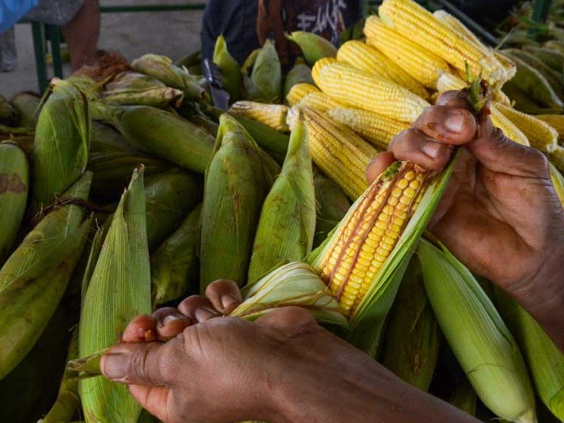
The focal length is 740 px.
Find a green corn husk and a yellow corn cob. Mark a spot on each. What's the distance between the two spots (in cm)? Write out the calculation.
Green corn husk: pixel (19, 301), depth ≈ 59.3 cm
Yellow corn cob: pixel (371, 235), depth ≈ 58.0 cm
Gap across the image ≈ 28.6 cm
Depth gap = 59.3 - 58.0 = 1.3 cm
Distance = √(gap across the image² + depth gap²) = √(28.6² + 1.3²) = 28.6 cm
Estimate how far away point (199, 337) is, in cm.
45.4
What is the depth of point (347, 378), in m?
0.447
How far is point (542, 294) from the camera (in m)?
0.645
